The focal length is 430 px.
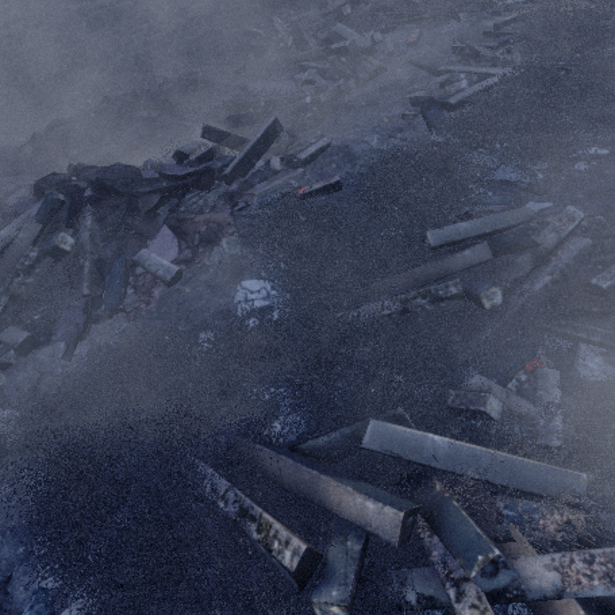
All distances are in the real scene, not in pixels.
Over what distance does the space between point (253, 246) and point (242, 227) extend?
34 centimetres

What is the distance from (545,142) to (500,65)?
2.72 m

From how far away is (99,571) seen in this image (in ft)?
9.04

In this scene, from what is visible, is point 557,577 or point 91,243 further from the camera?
point 91,243

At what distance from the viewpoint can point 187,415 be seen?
3.55m

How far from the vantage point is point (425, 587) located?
2.48 m

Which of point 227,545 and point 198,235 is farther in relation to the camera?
point 198,235

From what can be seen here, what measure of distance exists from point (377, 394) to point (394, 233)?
6.51ft

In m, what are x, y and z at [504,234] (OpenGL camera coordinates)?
(1.83, 0.68, -4.08)

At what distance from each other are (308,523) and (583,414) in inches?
80.2

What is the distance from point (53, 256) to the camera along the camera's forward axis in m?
5.33

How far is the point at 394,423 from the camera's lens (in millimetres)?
3063

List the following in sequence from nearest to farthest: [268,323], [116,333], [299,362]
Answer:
[299,362], [268,323], [116,333]

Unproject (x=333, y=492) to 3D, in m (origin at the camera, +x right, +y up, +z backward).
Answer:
(0.16, -1.16, -2.73)

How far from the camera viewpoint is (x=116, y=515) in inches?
121

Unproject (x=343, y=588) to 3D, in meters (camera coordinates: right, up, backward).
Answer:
(0.19, -1.50, -2.31)

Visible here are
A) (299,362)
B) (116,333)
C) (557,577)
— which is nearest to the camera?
(557,577)

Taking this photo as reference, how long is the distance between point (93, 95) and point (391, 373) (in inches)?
441

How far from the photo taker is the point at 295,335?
13.3 ft

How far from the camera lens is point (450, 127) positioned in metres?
6.11

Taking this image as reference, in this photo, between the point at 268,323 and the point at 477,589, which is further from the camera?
the point at 268,323

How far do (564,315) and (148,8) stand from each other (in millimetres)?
11755

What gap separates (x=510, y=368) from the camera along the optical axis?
3531 millimetres
